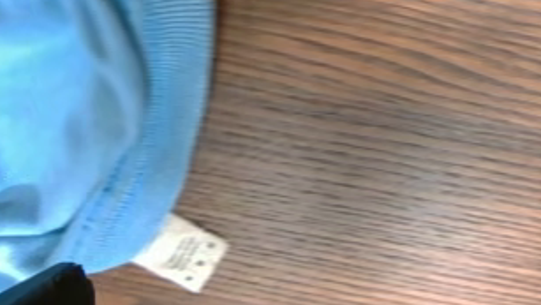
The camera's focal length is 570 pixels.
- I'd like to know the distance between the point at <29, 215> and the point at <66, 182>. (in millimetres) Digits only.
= 18
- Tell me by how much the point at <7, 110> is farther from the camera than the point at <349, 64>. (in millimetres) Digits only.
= 27
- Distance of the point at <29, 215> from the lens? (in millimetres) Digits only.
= 202
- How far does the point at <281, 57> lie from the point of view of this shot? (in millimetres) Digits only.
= 168
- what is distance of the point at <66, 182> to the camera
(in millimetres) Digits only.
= 196
